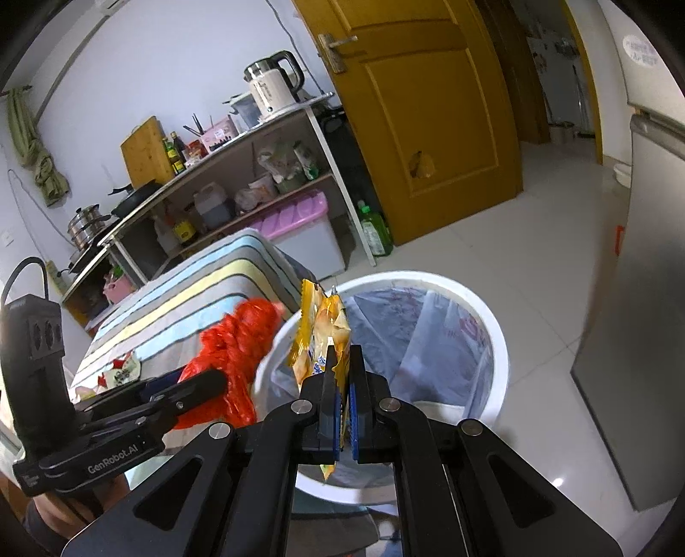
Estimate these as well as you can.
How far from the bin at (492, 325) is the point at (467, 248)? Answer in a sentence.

A straight line from the point at (467, 248) to the bin at (492, 325) would be 919 mm long.

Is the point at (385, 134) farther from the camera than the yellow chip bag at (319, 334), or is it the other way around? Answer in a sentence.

Between the point at (385, 134) and the yellow chip bag at (319, 334), the more distant from the lens is the point at (385, 134).

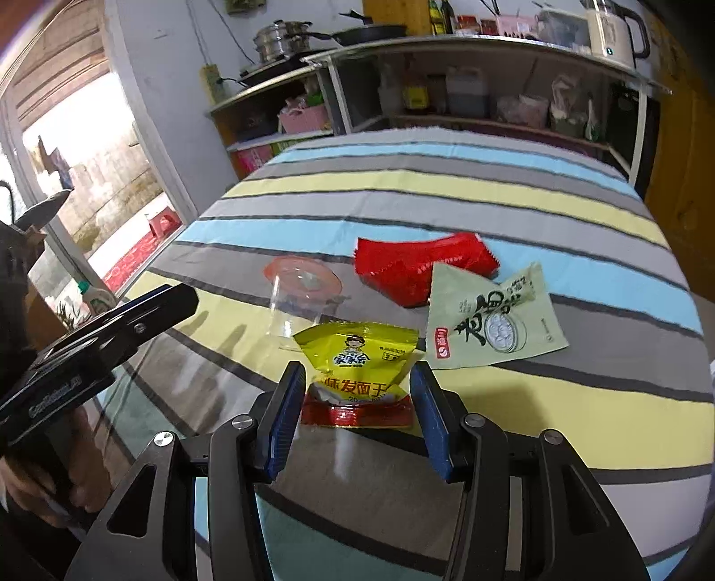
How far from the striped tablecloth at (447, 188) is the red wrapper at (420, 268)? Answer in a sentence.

A straight line from the red wrapper at (420, 268) to the striped tablecloth at (447, 188) would be 137 mm long.

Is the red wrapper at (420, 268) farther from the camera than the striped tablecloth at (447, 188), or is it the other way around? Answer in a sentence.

Between the red wrapper at (420, 268) and the striped tablecloth at (447, 188), the more distant from the lens is the striped tablecloth.

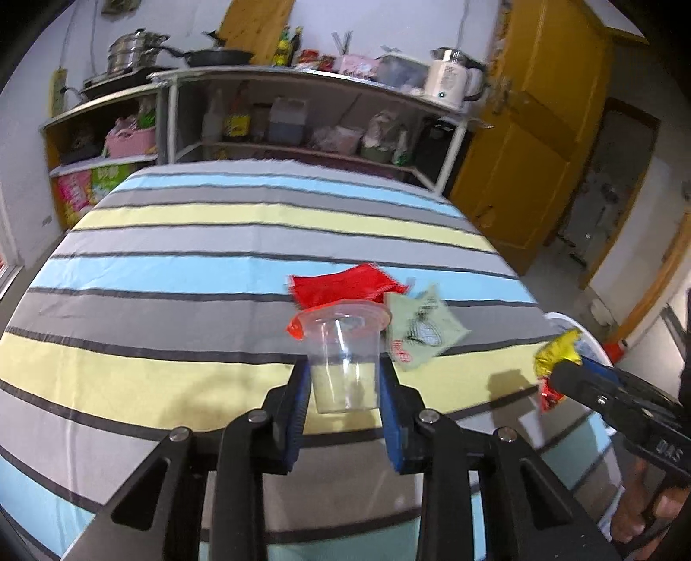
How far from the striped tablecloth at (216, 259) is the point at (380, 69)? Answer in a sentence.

A straight line from the point at (380, 69) to the striped tablecloth at (216, 259) would be 1024 mm long.

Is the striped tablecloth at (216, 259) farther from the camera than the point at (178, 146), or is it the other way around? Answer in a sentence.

Between the striped tablecloth at (216, 259) and the point at (178, 146), the more distant from the lens is the point at (178, 146).

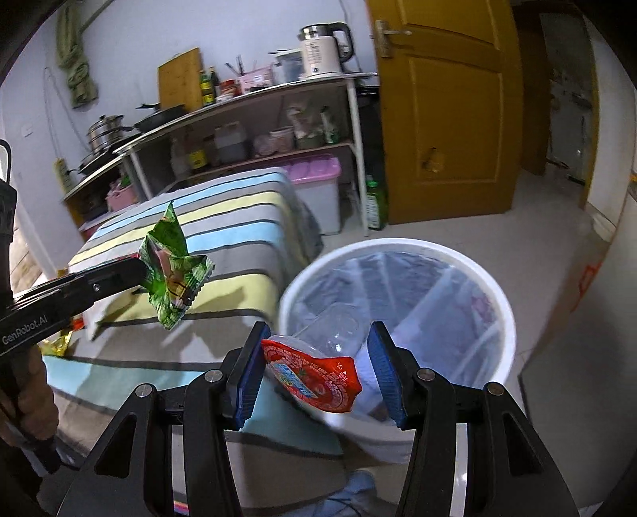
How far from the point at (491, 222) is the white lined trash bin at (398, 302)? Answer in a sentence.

A straight line from the white lined trash bin at (398, 302) to the point at (491, 222) would be 1146 mm long.

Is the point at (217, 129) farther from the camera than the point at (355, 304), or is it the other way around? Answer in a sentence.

Between the point at (217, 129) and the point at (355, 304), the more distant from the lens is the point at (217, 129).

